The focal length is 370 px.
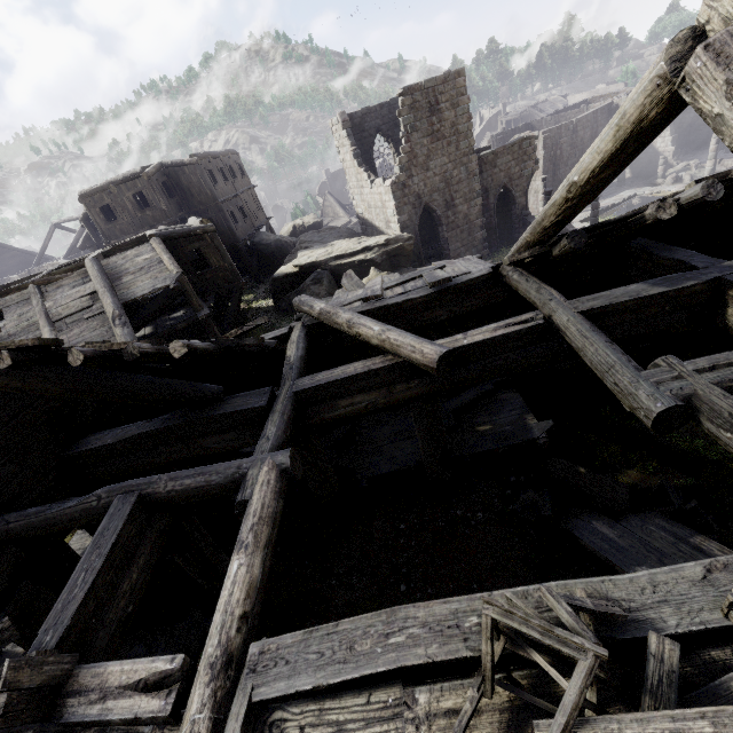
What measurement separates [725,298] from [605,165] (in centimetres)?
320

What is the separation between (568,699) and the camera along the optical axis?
1.84 m

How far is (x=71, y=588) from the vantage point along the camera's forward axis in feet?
13.2

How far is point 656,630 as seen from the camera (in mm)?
2285

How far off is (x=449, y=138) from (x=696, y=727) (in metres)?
24.3

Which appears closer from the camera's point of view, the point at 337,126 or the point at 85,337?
the point at 85,337

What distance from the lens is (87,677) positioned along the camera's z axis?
3172 mm

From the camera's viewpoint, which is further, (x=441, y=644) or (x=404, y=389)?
(x=404, y=389)

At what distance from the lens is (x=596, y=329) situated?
5051 millimetres

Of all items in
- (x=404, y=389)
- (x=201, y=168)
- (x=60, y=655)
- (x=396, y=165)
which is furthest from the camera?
(x=201, y=168)

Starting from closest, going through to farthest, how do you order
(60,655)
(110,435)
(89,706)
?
(89,706) < (60,655) < (110,435)

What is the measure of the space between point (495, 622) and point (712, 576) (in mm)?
1537

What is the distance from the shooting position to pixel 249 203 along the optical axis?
3000 centimetres

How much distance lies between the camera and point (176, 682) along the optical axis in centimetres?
297

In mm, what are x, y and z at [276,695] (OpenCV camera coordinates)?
(-641, 2348, 2613)

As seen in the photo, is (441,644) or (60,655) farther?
(60,655)

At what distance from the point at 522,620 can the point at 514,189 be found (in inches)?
1121

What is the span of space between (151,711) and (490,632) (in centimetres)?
266

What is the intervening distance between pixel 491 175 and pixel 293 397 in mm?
24212

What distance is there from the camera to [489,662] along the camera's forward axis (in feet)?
7.13

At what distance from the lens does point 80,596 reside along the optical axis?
3.89 metres

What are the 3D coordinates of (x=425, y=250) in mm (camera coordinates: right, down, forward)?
(4069, -8019, 25281)

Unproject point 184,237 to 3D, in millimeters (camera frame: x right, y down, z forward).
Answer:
(-7817, -5548, 15781)
